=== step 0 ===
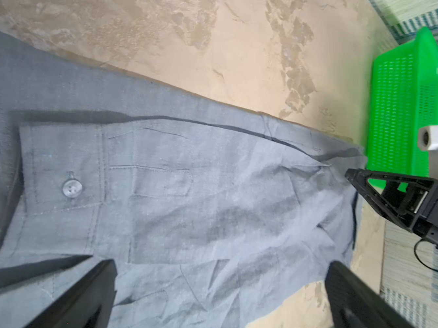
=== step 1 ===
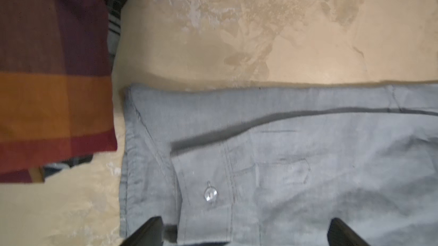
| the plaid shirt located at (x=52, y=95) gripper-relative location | 11.0 cm to the left, then 5.6 cm up, then 3.9 cm forward |
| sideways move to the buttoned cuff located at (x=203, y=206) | 4.0 cm to the left |
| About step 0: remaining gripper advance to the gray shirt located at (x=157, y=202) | 11.5 cm |
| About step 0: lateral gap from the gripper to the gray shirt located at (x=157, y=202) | 6.2 cm to the left |
